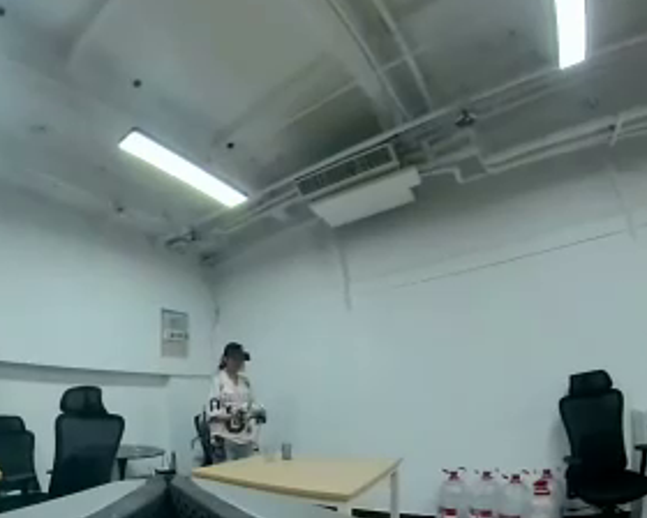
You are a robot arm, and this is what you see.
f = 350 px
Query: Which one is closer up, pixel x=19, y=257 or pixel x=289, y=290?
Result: pixel x=19, y=257
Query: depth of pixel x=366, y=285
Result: approx. 12.5 feet
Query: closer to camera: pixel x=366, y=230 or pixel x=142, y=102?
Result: pixel x=142, y=102
